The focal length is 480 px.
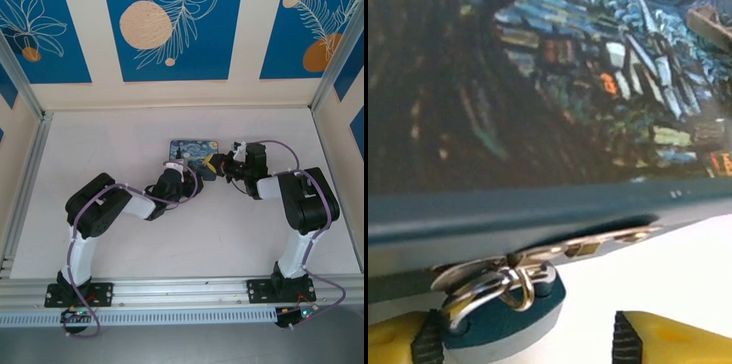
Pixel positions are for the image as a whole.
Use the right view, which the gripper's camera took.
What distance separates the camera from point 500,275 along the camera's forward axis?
0.270ft

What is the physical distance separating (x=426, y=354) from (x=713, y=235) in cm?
15.7

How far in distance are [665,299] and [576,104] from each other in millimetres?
125

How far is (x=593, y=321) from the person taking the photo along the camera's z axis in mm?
144

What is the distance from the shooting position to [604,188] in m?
0.06

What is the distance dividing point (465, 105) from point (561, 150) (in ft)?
0.04

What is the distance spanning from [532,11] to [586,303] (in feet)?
0.33

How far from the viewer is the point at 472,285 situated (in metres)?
0.08

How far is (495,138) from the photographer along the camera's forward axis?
5.3 cm

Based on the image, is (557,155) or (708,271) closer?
(557,155)

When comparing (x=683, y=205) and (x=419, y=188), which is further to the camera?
(x=683, y=205)

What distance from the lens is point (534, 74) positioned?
60 mm

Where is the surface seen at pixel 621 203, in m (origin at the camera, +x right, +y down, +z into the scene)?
(0.009, 0.003, 0.063)

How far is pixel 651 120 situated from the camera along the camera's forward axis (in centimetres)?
7.2

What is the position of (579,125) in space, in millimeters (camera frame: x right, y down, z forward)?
(4, -7, 62)

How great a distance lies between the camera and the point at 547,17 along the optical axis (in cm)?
6.5

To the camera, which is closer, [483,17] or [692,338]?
[483,17]
